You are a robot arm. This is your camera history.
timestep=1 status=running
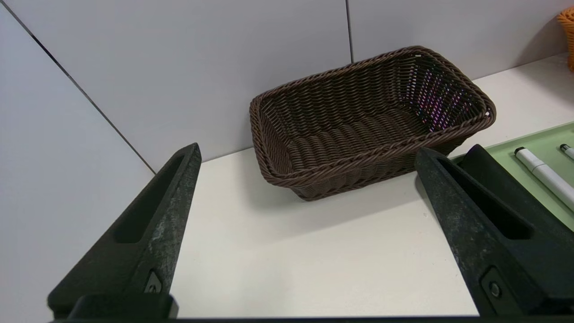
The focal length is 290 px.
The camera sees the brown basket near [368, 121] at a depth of 50.6 centimetres.
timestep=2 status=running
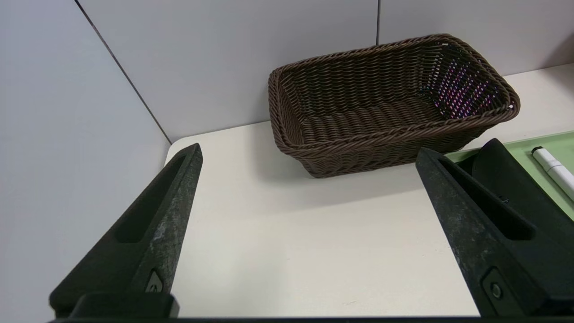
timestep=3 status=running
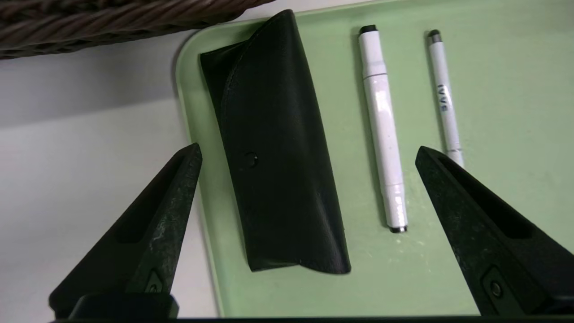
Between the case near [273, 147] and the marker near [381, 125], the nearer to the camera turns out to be the case.
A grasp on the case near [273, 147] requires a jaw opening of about 6.5 centimetres.
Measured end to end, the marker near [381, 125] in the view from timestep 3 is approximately 15.2 centimetres.
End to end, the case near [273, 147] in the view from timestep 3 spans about 14.7 centimetres.
